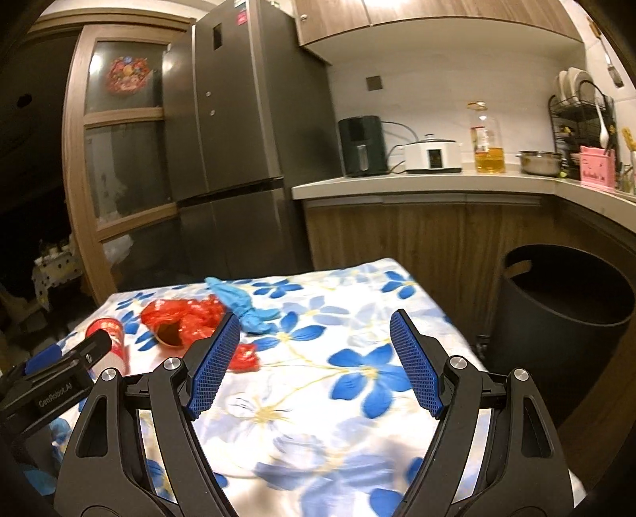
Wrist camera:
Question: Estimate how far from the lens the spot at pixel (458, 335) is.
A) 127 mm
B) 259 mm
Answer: B) 259 mm

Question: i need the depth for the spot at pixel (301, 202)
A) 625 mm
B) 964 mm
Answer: B) 964 mm

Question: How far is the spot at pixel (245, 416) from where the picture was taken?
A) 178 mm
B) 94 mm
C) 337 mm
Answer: A) 178 mm

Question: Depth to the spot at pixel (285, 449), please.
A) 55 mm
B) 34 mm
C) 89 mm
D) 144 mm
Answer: D) 144 mm

